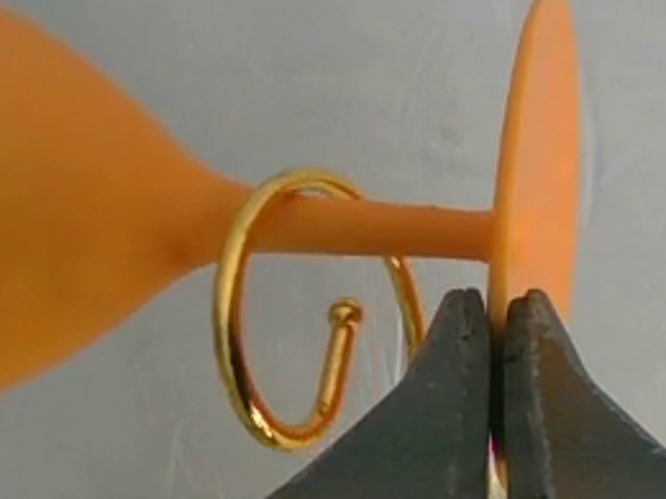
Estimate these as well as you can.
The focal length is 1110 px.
Compute the depth of pixel (326, 461) in camera coordinates. (in inches) No need to be exact. Tell me briefly.
Answer:
Estimated at 4 inches.
Compute the depth of pixel (318, 90) in camera coordinates. (in inches) No need to be exact. Tell me briefly.
Answer:
Estimated at 16 inches.
Compute the depth of pixel (493, 24) in camera coordinates. (in inches) No need to be exact. Tell me briefly.
Answer:
Estimated at 14 inches.
Compute the depth of pixel (137, 136) in camera coordinates. (in inches) No need to be exact. Tell me briefly.
Answer:
Estimated at 7 inches.
Compute the depth of pixel (557, 405) in camera coordinates. (in inches) No need to be exact. Tell me briefly.
Answer:
Estimated at 4 inches.
Compute the depth of pixel (375, 328) in camera coordinates. (in inches) No need to be exact. Tell me briefly.
Answer:
Estimated at 16 inches.
